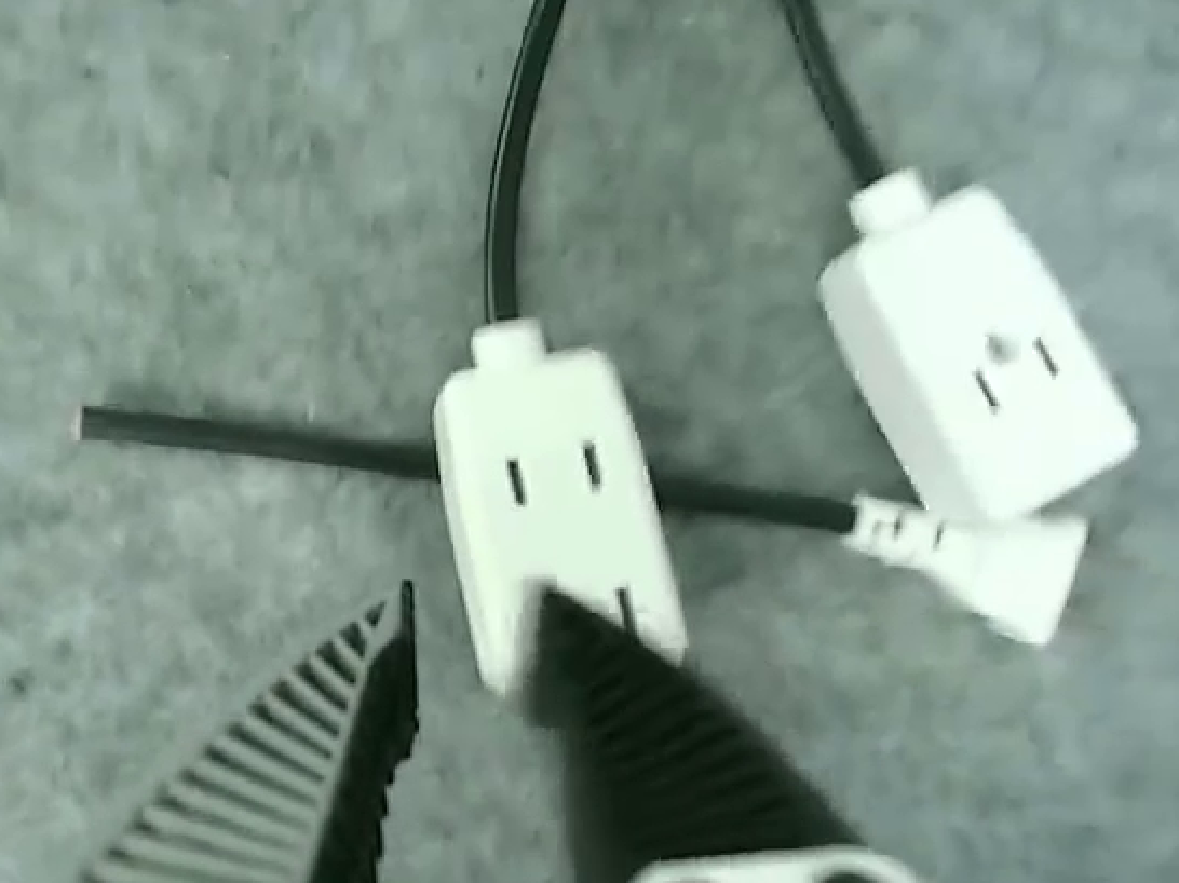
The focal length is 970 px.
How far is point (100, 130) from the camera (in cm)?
15.4
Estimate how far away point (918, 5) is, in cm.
17.1
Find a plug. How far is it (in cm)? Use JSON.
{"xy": [994, 402], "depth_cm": 15.4}
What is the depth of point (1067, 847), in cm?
18.6
